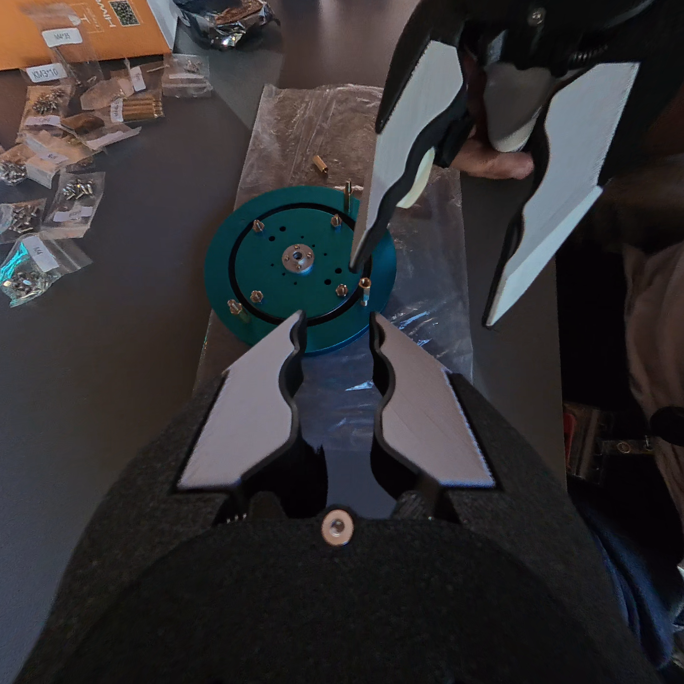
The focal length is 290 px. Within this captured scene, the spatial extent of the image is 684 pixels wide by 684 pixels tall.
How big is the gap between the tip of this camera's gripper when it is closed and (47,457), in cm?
19.4

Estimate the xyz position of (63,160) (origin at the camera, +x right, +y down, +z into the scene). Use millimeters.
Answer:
(-220, -143, 226)

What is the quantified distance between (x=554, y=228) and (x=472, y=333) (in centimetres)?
8.6

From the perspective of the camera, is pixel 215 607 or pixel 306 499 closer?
pixel 215 607

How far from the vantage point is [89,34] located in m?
0.260

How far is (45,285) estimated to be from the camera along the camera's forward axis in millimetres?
205

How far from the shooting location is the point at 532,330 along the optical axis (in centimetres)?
19.0

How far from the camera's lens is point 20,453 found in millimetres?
171

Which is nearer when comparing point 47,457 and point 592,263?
point 47,457

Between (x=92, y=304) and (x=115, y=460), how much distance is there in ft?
0.359

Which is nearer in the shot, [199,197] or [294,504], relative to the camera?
[294,504]

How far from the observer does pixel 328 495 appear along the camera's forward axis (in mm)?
162

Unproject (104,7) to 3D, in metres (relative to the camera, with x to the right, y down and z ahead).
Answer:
(-0.203, -0.286, 0.246)

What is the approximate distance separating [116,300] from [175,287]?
1.63 inches

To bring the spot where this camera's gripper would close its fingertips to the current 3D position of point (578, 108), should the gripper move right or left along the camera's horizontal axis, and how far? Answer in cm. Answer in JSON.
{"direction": "right", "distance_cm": 8.8}

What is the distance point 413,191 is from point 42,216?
28.2cm

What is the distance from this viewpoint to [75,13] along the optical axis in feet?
0.808

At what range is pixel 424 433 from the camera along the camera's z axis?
2.90 inches

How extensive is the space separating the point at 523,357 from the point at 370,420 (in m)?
0.107

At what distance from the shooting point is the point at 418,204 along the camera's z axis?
223mm

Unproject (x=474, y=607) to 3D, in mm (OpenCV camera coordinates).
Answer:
(20, 39, 43)

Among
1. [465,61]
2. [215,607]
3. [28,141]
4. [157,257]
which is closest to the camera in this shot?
[215,607]

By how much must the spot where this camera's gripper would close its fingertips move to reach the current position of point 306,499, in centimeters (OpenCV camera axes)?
(-2.0, 10.3, 0.8)

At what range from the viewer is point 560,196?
0.111 m

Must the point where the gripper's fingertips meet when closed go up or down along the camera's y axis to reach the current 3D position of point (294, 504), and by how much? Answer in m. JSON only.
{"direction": "down", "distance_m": 0.106}

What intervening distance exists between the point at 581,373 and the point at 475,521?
0.326 meters

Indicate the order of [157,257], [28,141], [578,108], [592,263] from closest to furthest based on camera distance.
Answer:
[578,108] → [157,257] → [28,141] → [592,263]
